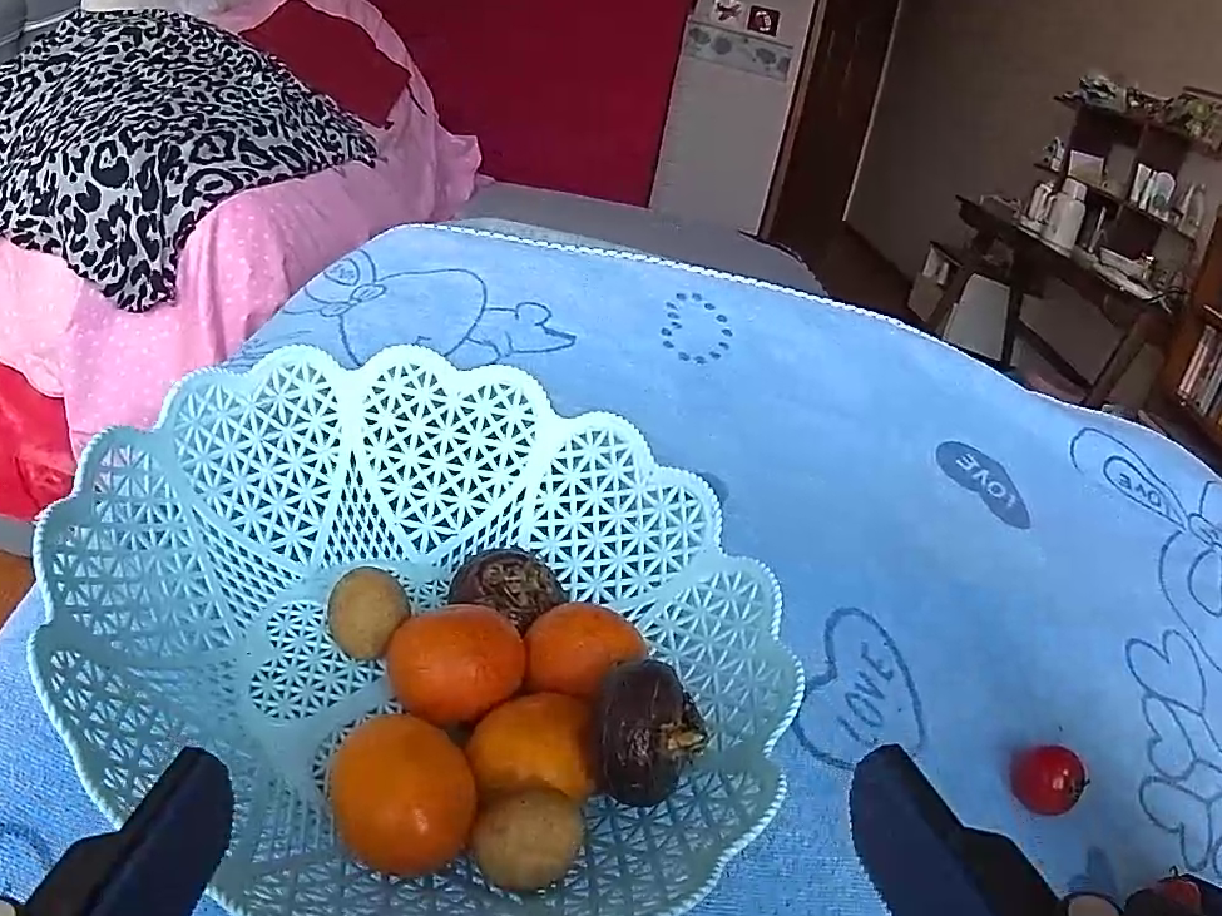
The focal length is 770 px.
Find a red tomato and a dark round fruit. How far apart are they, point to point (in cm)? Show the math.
Red tomato: at (1047, 773), depth ≈ 23.1 cm
Dark round fruit: at (651, 728), depth ≈ 18.8 cm
Difference in the image plane ≈ 16.6 cm
Depth difference = 23.1 − 18.8 = 4.3 cm
Straight-line distance = √(difference in the image plane² + depth difference²) = √(16.6² + 4.3²) = 17.1 cm
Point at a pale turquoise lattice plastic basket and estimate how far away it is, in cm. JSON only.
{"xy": [204, 536], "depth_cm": 23.8}
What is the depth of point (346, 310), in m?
0.42
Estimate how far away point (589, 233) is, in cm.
208.9
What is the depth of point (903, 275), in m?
3.96
